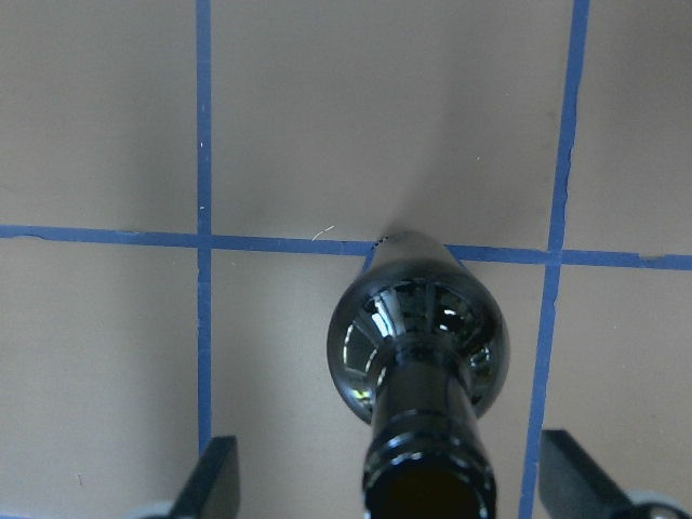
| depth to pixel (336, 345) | 192 mm. |
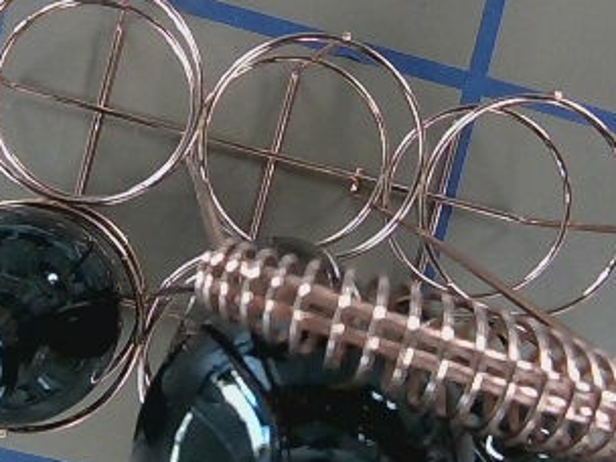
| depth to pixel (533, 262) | 486 mm. |
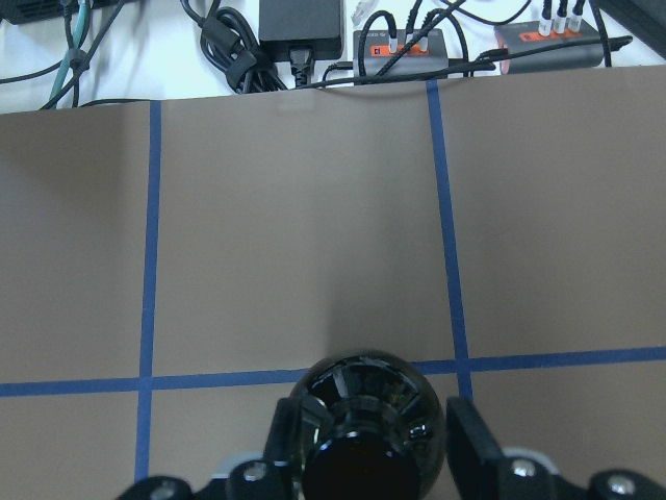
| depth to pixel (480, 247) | 380 mm. |
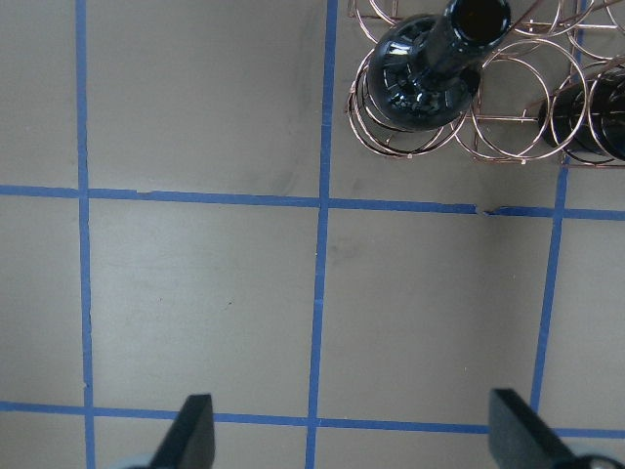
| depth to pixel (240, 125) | 447 mm. |
